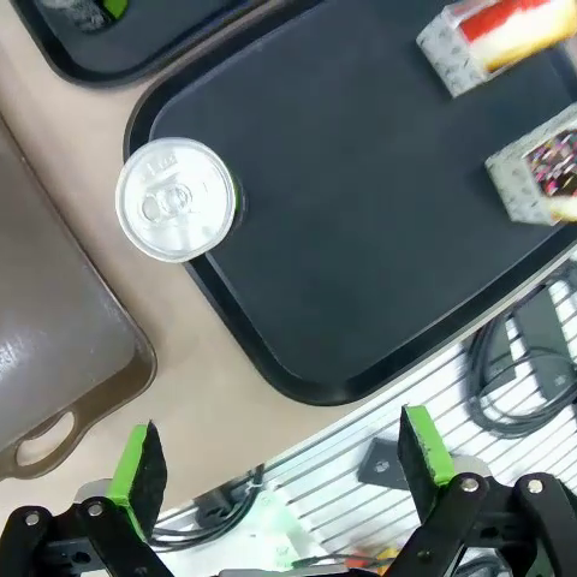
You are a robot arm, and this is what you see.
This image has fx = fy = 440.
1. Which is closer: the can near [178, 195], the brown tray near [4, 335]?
The can.
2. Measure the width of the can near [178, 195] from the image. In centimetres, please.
5.2 centimetres.
